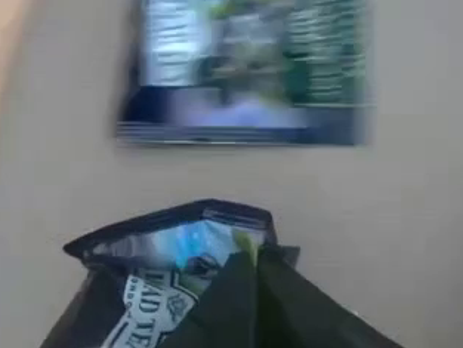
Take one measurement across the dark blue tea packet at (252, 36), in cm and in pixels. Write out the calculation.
Real size ≈ 7.1 cm
Endpoints: (135, 35), (362, 38)
Size in the image = √((362 - 135)² + (38 - 35)²) = 227 px
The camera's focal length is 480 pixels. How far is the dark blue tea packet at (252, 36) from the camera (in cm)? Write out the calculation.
Depth = focal length · real size / size in the image = 480 · 7.1 / 227 = 15.0 cm
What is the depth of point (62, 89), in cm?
14.8
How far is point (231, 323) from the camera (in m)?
0.071
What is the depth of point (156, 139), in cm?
14.2
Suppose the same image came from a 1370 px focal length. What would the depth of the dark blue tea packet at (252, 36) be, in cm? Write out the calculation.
Depth = focal length · real size / size in the image = 1370 · 7.1 / 227 = 42.9 cm
